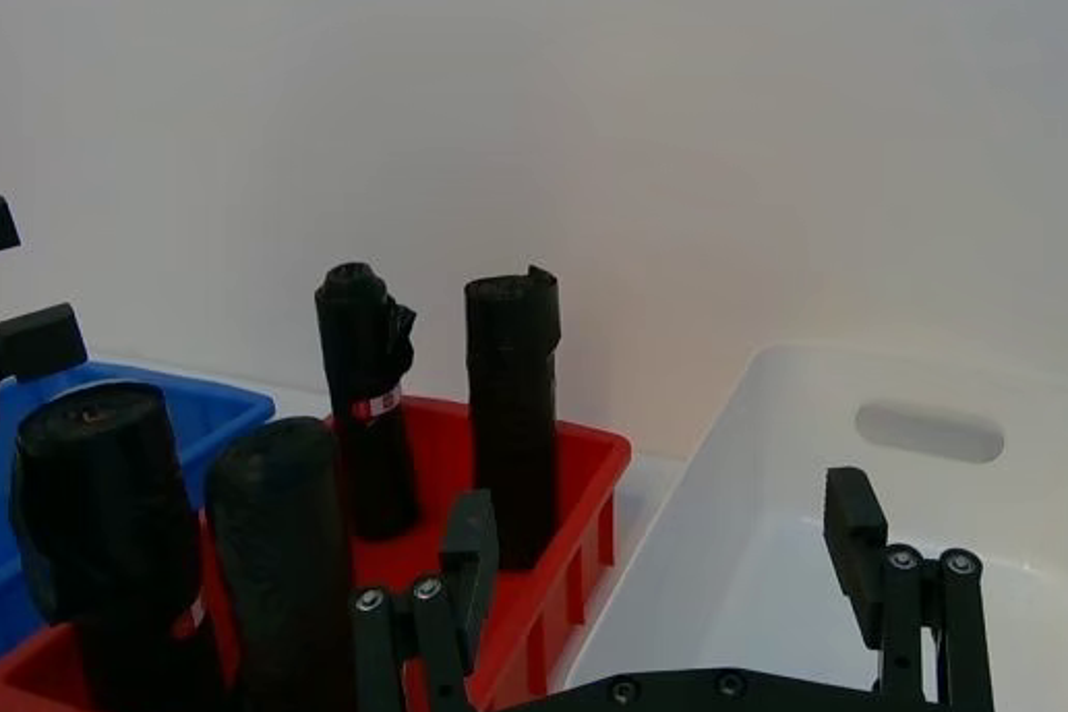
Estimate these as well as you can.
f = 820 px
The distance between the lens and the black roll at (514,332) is 405 millimeters.
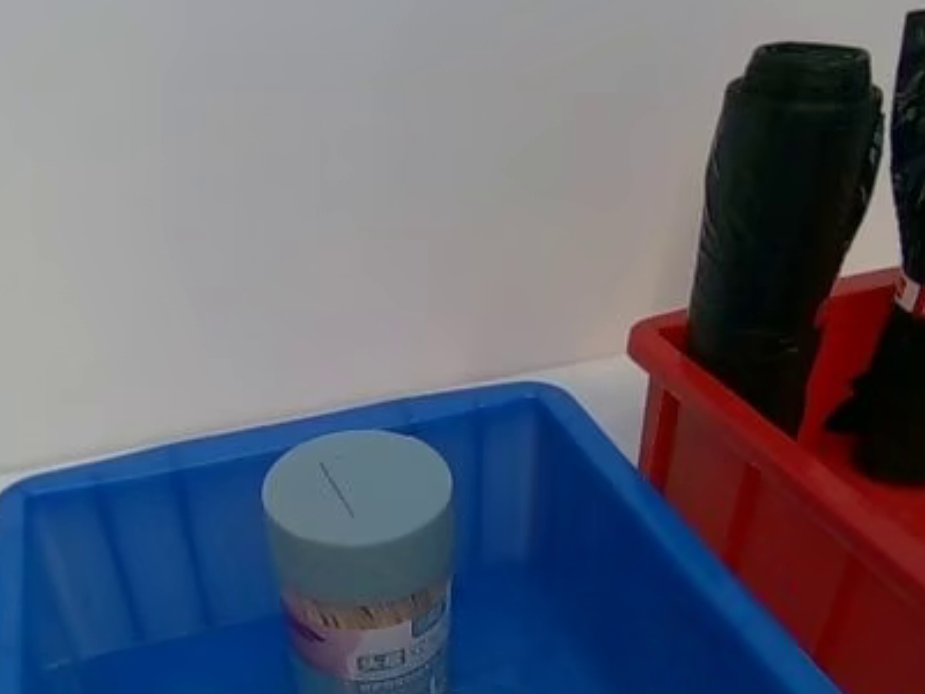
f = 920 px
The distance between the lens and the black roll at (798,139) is 244 millimeters.
